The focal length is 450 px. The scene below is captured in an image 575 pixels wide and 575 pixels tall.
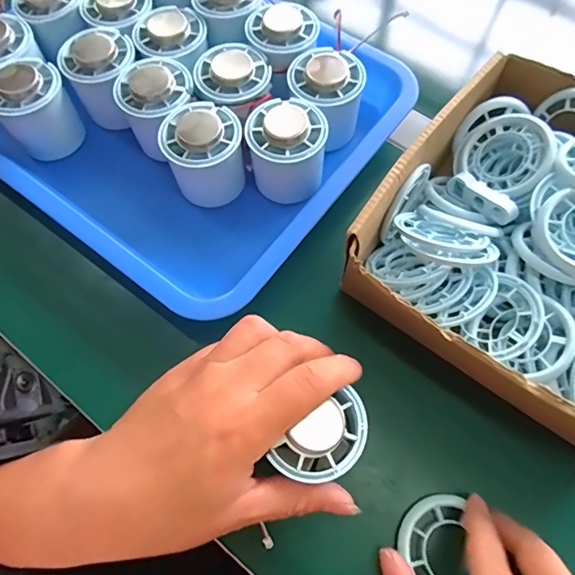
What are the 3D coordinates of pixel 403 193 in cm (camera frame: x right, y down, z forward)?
(7.1, -5.7, 27.8)

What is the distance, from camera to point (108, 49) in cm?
32.9

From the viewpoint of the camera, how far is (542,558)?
0.220 m

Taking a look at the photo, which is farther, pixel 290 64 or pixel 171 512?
pixel 290 64

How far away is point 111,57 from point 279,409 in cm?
28.1

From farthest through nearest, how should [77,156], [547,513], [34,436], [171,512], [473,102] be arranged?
[77,156] > [473,102] > [547,513] > [34,436] > [171,512]

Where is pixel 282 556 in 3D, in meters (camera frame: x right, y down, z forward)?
(-0.003, 0.151, 0.254)

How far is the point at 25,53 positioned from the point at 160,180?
13.0 centimetres

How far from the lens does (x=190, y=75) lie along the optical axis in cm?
32.5

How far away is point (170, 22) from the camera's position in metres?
0.339

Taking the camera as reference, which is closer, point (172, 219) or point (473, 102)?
point (473, 102)

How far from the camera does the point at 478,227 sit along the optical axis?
0.958 ft

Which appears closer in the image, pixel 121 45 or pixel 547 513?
pixel 547 513

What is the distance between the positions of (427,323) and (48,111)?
29.8 centimetres

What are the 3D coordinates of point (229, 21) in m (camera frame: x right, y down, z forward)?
(-0.044, -0.202, 0.345)

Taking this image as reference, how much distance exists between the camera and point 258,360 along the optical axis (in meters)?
0.232

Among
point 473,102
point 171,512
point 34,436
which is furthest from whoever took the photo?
point 473,102

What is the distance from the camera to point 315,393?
0.220m

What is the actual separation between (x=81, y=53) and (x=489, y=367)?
0.347 m

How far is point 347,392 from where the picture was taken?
0.781 ft

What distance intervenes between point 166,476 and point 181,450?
13 millimetres

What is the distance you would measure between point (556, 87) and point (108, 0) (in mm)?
339

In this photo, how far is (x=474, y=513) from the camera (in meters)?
0.244
